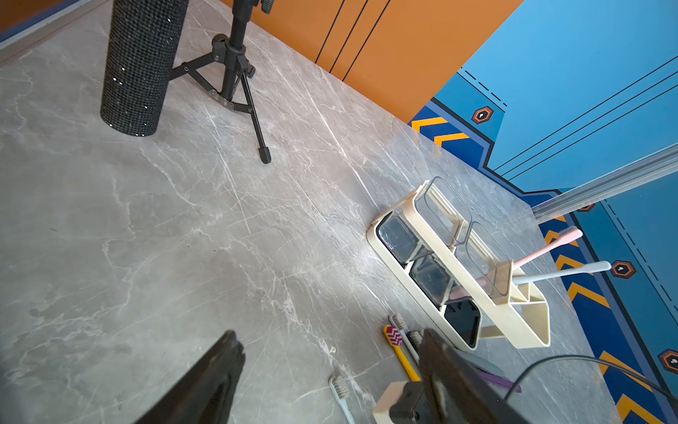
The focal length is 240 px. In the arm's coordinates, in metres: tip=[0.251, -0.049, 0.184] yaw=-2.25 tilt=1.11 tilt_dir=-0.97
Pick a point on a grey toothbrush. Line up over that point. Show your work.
Grey toothbrush: at (337, 384)
Going straight down, the gripper lands at: (239, 357)
Offset right in the image ≈ 0.106 m
Offset up in the image ≈ -0.022 m
Image right, in the arm's axes = (cos(yaw), sin(yaw)) = (cos(-2.25), sin(-2.25)) = (-0.628, -0.778)
Image up, in the arm's axes = (-sin(yaw), cos(yaw)) = (0.778, -0.628)
Move = offset right × image right + offset up × image up = 0.106 × (-0.628, -0.778) + (-0.022) × (0.778, -0.628) = (-0.084, -0.069) m
New position = tip + move = (0.251, -0.049) + (-0.084, -0.069) = (0.167, -0.118) m
Distance to move = √((-0.084)² + (-0.069)²) = 0.109 m
Lined up to begin with (within 0.02 m)? 0.109 ≥ 0.02, so no
